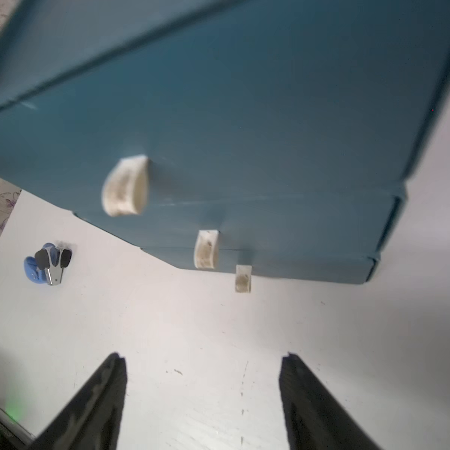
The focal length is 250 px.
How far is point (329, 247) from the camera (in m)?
0.15
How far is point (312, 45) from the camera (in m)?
0.05
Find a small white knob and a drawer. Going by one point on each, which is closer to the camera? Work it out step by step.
Small white knob: at (126, 182), depth ≈ 9.1 cm
Drawer: at (336, 269), depth ≈ 18.2 cm
Compare the depths: 9.1 < 18.2
Closer to the camera: small white knob
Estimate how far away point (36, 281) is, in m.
0.39
